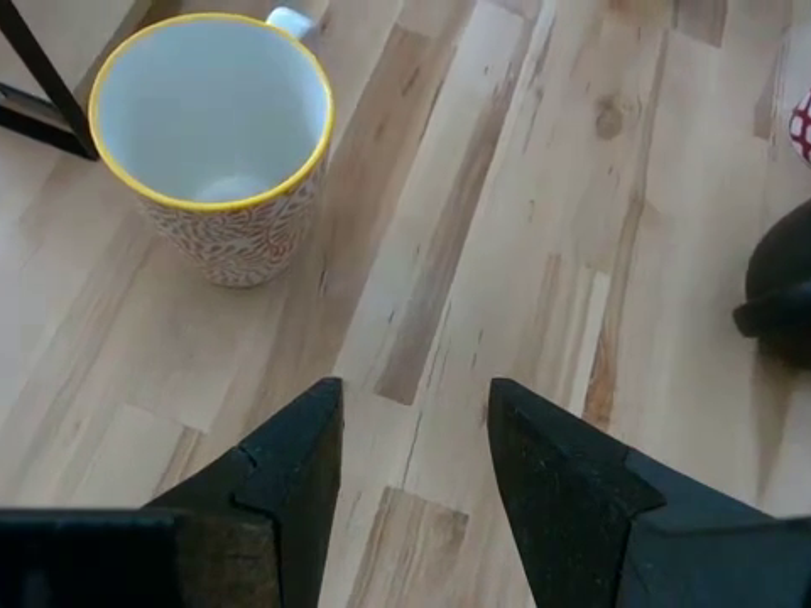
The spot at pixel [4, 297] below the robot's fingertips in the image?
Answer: No.
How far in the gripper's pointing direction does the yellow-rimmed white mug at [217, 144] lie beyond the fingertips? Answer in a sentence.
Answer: Measured along the approach axis, the fingertips are short of the yellow-rimmed white mug at [217, 144] by 187 millimetres.
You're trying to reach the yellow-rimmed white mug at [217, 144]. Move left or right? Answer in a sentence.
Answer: The yellow-rimmed white mug at [217, 144] lies to the gripper's left.
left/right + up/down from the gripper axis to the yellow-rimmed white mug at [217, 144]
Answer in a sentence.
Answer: The in-plane displacement from the gripper axis to the yellow-rimmed white mug at [217, 144] amounts to 89 millimetres to the left and 39 millimetres up.
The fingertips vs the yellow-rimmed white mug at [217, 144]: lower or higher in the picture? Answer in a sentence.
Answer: In the picture, the fingertips appear lower than the yellow-rimmed white mug at [217, 144].
